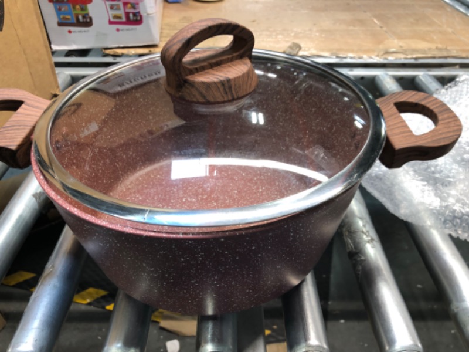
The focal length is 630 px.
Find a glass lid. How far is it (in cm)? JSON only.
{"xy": [210, 139], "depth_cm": 57.8}
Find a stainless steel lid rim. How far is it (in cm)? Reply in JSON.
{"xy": [217, 214], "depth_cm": 46.4}
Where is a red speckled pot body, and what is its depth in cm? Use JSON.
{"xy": [203, 254], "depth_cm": 47.9}
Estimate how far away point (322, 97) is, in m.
0.621
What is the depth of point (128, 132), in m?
0.590
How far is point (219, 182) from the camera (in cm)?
55.0
